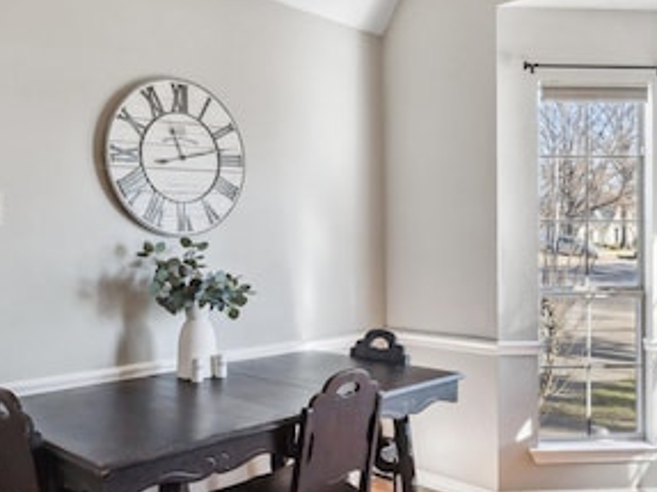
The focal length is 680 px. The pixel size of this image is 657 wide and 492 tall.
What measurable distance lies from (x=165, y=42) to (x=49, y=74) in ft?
1.62

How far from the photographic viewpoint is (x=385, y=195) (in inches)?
143

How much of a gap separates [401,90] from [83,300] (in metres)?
1.90

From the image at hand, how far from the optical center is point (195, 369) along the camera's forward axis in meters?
2.59

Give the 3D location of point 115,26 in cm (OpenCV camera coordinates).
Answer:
(-79, -83, 265)

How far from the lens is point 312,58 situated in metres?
3.32

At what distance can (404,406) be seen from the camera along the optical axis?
2.46 meters

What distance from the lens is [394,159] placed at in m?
3.59

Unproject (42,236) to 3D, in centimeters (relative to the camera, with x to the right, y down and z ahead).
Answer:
(-99, -3, 249)

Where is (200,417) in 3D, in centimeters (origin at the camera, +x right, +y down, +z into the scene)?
(-38, 52, 211)

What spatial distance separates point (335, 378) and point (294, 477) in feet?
1.00

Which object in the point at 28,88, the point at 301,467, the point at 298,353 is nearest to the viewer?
the point at 301,467

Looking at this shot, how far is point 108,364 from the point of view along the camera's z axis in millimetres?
2638

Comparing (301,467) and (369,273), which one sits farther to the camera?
(369,273)

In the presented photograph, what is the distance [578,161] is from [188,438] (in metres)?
2.30

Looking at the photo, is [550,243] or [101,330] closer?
[101,330]

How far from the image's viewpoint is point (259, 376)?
267 centimetres

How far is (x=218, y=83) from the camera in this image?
2.96m

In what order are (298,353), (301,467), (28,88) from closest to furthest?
1. (301,467)
2. (28,88)
3. (298,353)

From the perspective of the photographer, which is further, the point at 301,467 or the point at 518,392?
the point at 518,392

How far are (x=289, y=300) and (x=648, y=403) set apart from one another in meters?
1.81

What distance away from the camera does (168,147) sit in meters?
2.77

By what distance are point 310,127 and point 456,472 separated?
1853mm
